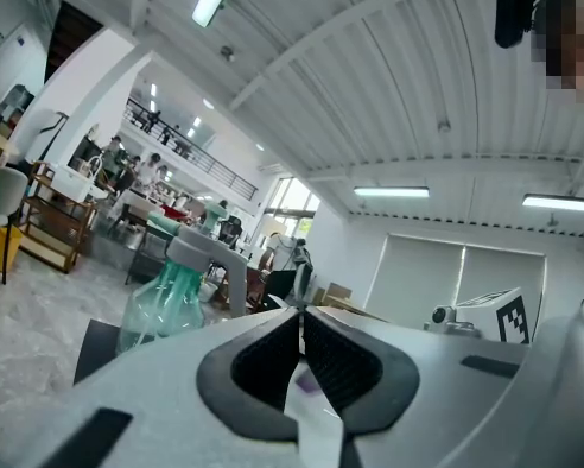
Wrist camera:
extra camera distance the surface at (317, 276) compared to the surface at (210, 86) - 10.1 feet
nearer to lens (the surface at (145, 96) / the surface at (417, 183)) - the surface at (417, 183)
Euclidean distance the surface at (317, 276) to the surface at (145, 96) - 29.5 feet
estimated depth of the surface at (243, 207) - 18.9 feet
